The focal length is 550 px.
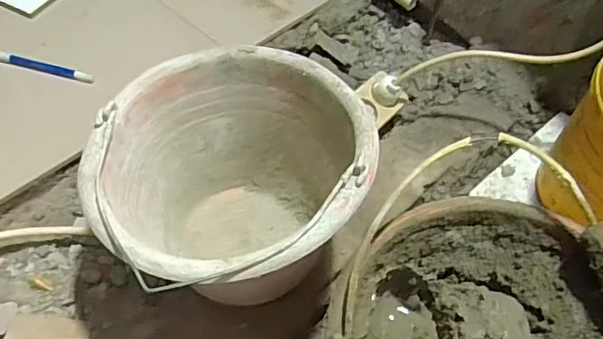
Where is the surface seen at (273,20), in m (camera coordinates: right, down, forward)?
(-0.040, -0.206, 0.791)

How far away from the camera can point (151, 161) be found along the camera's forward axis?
54.7 centimetres

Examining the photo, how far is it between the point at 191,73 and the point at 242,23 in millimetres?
252

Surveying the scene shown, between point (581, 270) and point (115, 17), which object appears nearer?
point (581, 270)

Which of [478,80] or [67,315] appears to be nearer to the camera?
[67,315]

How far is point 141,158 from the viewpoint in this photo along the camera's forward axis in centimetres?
53.1

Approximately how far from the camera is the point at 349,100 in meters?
0.497

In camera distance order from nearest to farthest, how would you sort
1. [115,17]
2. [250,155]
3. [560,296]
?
[560,296] → [250,155] → [115,17]

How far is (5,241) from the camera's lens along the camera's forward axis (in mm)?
584

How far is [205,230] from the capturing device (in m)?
0.618

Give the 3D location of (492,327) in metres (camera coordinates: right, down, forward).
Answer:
(0.125, 0.104, 0.349)

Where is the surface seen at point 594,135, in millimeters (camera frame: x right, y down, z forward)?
(291, -33, 551)

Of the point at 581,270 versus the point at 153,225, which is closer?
the point at 581,270

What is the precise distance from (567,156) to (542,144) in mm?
115

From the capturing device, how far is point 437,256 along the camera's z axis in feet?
1.600

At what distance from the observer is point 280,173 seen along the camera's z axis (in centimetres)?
62.4

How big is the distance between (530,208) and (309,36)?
1.408 ft

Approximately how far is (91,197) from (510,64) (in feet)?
1.949

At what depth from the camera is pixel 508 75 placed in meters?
0.776

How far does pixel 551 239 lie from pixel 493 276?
0.195ft

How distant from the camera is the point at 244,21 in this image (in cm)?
78.3

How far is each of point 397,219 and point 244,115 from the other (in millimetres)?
208

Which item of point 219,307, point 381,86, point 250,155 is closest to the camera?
point 219,307
